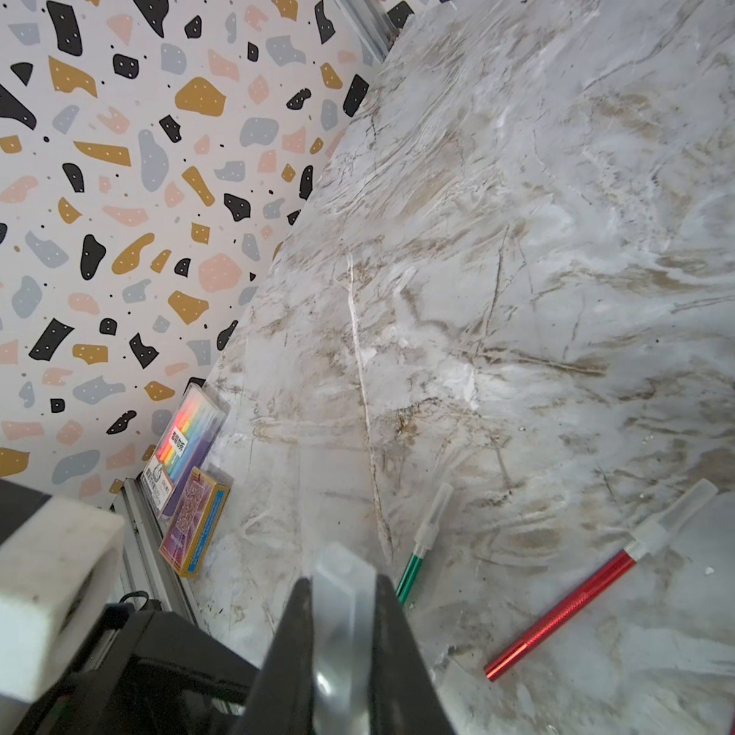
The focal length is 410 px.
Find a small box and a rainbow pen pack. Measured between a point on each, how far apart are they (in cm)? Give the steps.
Small box: pixel (203, 498), depth ≈ 42.9 cm
Rainbow pen pack: pixel (190, 432), depth ≈ 50.5 cm
Difference in the image plane ≈ 6.7 cm
Depth difference = 50.5 - 42.9 = 7.6 cm
Distance = sqrt(difference in the image plane^2 + depth difference^2) = sqrt(6.7^2 + 7.6^2) = 10.1 cm
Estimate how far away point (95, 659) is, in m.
0.150
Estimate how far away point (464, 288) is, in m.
0.331
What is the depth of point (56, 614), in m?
0.090
